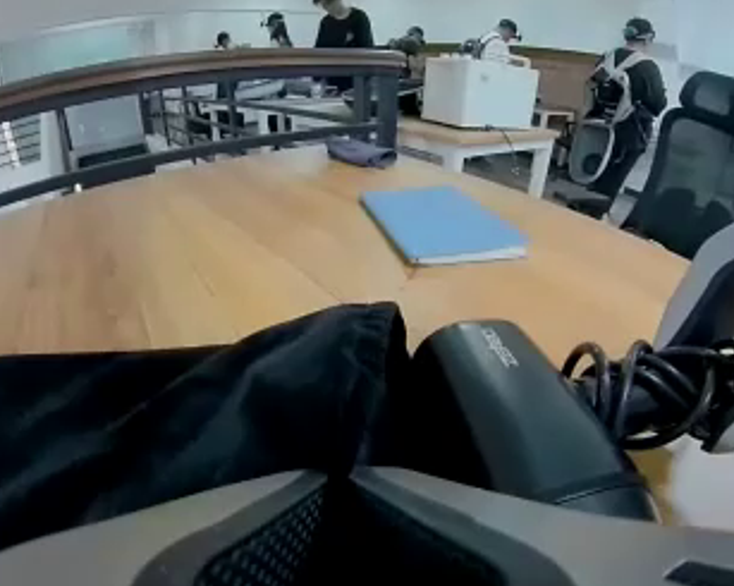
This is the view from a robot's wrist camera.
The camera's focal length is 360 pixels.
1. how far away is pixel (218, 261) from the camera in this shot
36.2 cm
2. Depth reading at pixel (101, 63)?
57.7 cm
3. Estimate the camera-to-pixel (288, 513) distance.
8.2 cm
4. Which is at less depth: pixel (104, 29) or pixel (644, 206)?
Pixel (644, 206)
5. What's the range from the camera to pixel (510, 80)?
127.0 cm
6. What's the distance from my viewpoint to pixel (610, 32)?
289.6 cm
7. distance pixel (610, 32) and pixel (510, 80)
312.4 cm
